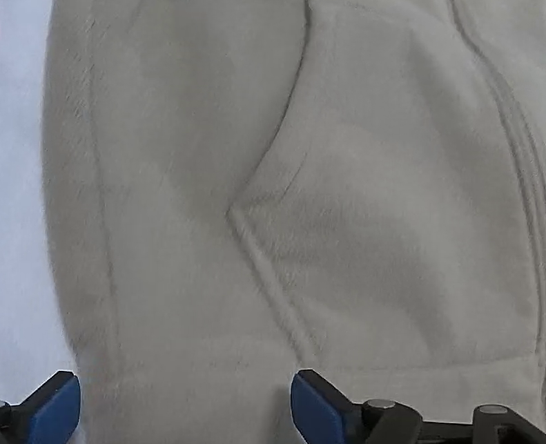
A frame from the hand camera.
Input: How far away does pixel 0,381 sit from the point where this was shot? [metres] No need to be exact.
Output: 0.16 metres
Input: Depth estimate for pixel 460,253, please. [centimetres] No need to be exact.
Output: 24 centimetres
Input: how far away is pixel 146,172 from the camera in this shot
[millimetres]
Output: 189 millimetres
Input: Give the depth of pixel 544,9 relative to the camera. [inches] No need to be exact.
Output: 14 inches
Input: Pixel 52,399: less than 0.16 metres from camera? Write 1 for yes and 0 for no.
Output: 1
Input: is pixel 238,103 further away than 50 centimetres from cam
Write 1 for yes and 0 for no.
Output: 0
